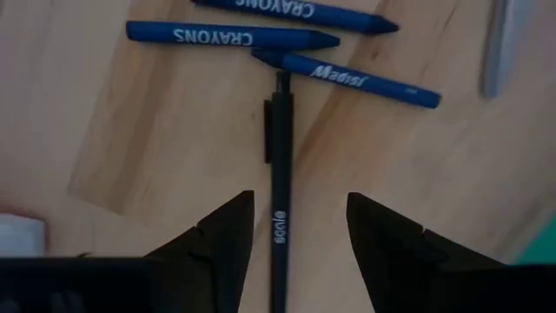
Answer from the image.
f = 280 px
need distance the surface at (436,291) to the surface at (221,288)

roughly 4.6 cm

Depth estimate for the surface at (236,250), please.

roughly 7.7 cm

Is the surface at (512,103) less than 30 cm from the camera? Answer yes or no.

yes

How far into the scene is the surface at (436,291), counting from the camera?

roughly 5.7 cm

